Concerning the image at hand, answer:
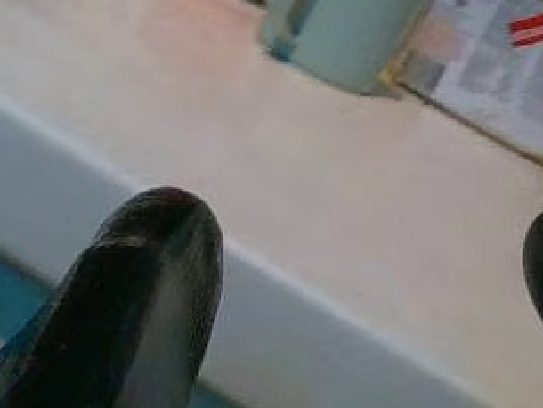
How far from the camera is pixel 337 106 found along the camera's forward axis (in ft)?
1.185

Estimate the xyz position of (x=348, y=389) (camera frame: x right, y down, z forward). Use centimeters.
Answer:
(1.8, 4.3, 16.8)

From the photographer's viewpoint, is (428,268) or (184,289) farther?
(428,268)

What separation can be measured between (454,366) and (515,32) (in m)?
0.361

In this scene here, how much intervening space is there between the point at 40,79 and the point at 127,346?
0.159 meters

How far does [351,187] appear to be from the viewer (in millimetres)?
251

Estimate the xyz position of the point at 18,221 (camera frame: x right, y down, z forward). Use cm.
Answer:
(-6.3, 0.4, 18.5)

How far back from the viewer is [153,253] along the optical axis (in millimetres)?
79

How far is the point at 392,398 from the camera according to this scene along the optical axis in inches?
6.53

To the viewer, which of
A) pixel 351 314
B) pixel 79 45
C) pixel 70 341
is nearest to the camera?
pixel 70 341

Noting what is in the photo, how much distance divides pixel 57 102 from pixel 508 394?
139 mm

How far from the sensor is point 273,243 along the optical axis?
18.2 cm

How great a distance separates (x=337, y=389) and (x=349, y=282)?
0.089 feet

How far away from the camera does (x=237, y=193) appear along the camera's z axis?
199 mm

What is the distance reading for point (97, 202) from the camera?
0.177 metres

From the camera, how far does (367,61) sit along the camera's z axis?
40.1 centimetres

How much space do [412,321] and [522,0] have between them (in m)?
0.356

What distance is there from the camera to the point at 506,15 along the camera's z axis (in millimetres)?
470

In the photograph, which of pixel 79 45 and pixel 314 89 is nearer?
pixel 79 45

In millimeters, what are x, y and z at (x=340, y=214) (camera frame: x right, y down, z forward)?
(22, 3, 222)

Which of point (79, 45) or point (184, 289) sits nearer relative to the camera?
point (184, 289)

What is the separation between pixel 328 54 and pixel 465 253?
0.187 metres

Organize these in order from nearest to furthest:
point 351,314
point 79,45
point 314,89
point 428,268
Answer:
point 351,314, point 428,268, point 79,45, point 314,89
